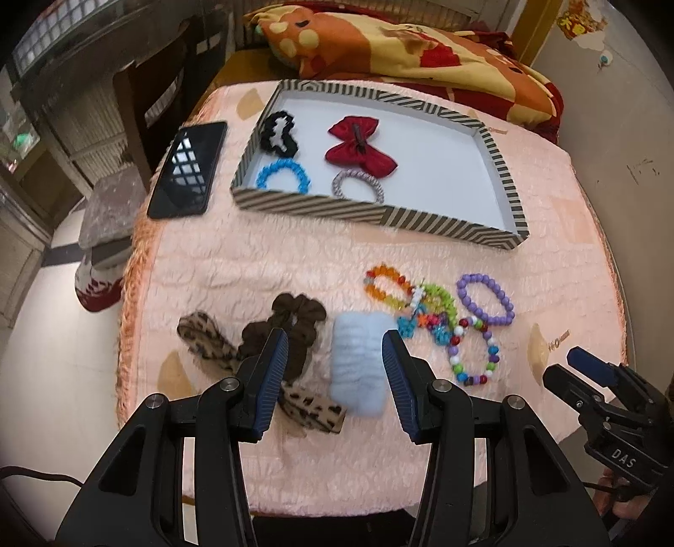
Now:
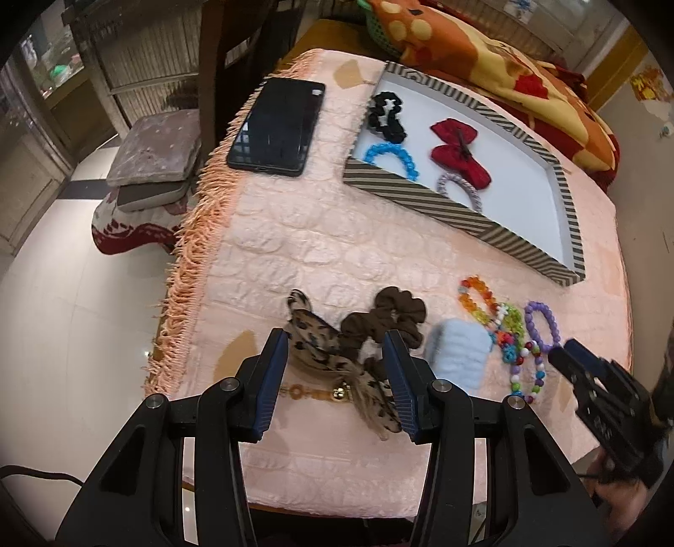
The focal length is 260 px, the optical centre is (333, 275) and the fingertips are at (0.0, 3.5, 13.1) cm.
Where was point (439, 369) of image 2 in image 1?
[336, 363]
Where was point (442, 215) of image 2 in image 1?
[336, 213]
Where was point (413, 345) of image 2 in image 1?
[303, 344]
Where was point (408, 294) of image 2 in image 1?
[303, 297]
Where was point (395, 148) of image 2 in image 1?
[287, 163]
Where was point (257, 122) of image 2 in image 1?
[170, 174]
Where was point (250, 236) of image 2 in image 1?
[168, 274]
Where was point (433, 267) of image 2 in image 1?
[333, 265]
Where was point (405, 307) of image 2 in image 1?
[299, 309]
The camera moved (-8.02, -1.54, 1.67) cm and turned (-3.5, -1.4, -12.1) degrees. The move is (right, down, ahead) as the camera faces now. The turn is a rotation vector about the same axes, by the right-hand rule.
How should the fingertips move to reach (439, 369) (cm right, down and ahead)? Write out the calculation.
In image 1: (336, 363)
Lens distortion: too large to triangulate
Depth ~ 16.5 cm
Right of the camera ~ 7.5 cm
Down from the camera ~ 6.7 cm
From the fingertips = (right, down, depth) - fingertips = (7.5, 6.7, 16.5) - (0.0, 3.5, 13.1) = (7.5, 3.2, 3.4) cm
Would the fingertips close on that exact spot? no
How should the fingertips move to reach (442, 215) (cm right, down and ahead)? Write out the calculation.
In image 1: (336, 213)
Lens distortion: too large to triangulate
Depth ~ 22.2 cm
Right of the camera ~ 10.1 cm
Down from the camera ~ -5.6 cm
From the fingertips = (right, down, depth) - fingertips = (10.1, -5.6, 22.2) - (0.0, 3.5, 13.1) = (10.1, -9.1, 9.1) cm
Would the fingertips close on that exact spot? no
